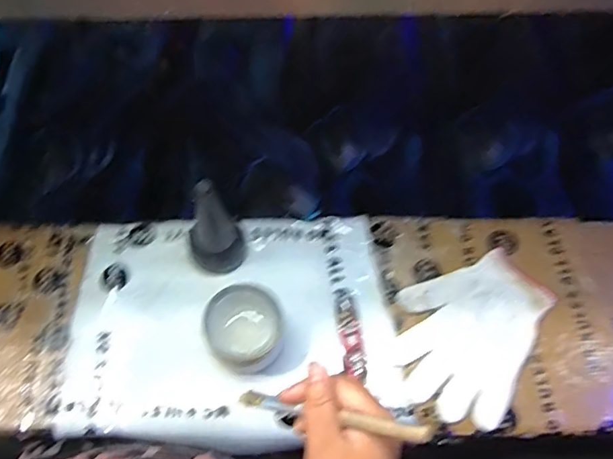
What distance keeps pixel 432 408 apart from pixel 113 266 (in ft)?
1.265

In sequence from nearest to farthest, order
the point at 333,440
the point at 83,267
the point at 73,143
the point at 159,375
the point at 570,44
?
the point at 333,440 → the point at 159,375 → the point at 83,267 → the point at 73,143 → the point at 570,44

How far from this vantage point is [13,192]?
25.84 inches

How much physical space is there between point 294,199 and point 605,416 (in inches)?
15.80

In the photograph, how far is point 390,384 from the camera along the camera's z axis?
0.553m

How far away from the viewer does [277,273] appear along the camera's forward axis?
605 millimetres

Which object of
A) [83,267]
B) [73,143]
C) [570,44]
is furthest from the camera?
[570,44]

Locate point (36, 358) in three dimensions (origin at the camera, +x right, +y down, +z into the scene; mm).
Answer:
(-295, 142, 549)

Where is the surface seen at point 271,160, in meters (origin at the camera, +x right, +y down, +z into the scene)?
(-0.043, -0.084, 0.642)

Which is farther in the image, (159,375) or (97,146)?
(97,146)

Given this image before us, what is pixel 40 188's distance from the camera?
2.137 ft

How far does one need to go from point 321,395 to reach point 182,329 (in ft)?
0.822

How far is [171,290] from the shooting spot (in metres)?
0.585

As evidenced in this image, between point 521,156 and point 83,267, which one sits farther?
point 521,156

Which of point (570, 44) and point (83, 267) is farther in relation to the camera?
point (570, 44)

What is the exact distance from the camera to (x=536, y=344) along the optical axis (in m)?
0.587

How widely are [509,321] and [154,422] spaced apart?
394mm

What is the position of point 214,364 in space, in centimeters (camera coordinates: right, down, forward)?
(-9.8, 14.3, 54.4)

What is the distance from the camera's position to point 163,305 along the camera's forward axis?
1.889ft

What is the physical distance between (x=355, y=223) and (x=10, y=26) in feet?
2.094

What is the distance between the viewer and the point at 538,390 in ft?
1.857

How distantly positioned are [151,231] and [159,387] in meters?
0.187

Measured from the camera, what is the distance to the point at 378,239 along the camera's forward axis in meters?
0.635
